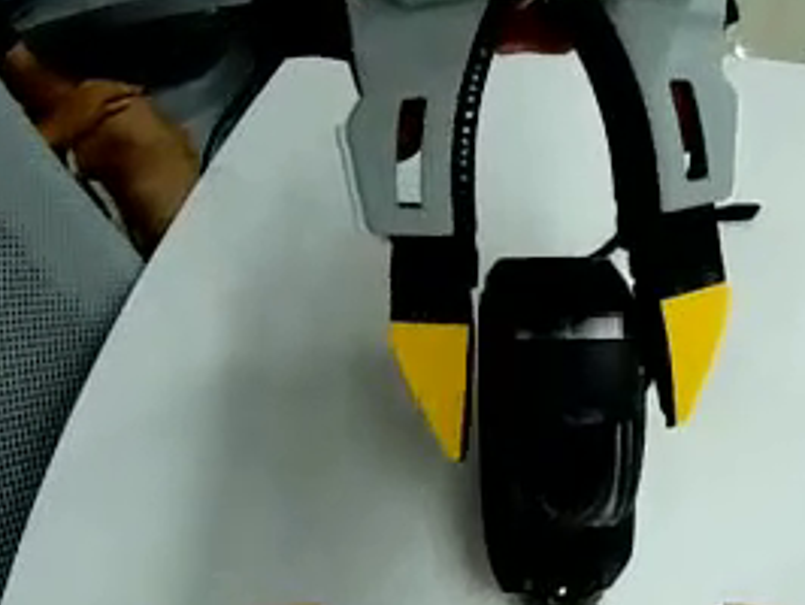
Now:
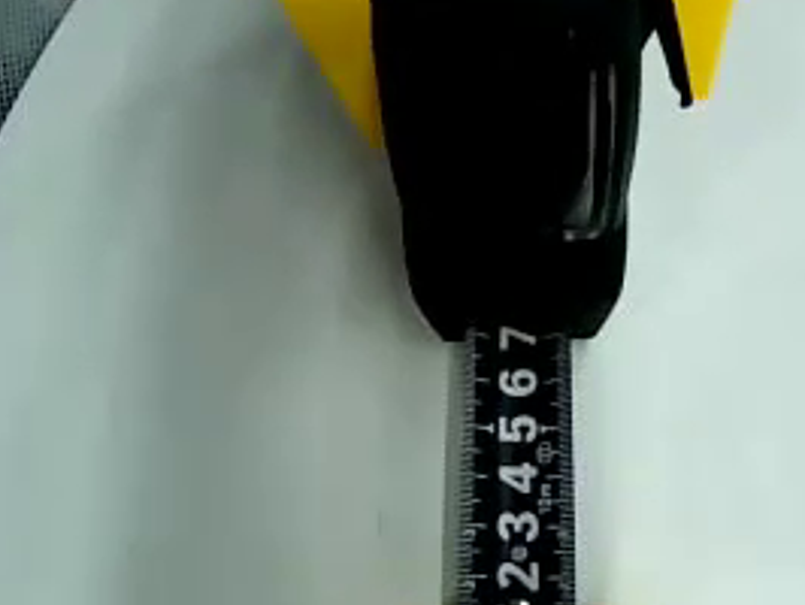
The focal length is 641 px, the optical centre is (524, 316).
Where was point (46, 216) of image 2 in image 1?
[142, 470]
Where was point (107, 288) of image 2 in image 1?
[211, 542]
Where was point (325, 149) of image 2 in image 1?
[394, 444]
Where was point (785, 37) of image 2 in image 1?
[745, 333]
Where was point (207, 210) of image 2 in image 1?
[298, 487]
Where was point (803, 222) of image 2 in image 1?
[764, 486]
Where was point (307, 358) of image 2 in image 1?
out of view
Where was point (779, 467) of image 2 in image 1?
out of view
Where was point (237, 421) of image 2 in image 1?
out of view
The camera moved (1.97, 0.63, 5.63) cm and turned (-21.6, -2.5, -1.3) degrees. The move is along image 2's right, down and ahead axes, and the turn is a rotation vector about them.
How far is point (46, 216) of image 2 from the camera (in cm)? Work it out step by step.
In image 1: (142, 470)
Lens distortion: too large to triangulate
Estimated depth ≈ 16.6 cm
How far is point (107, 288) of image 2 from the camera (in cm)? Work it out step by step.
In image 1: (211, 542)
Lens distortion: too large to triangulate
Estimated depth ≈ 15.5 cm
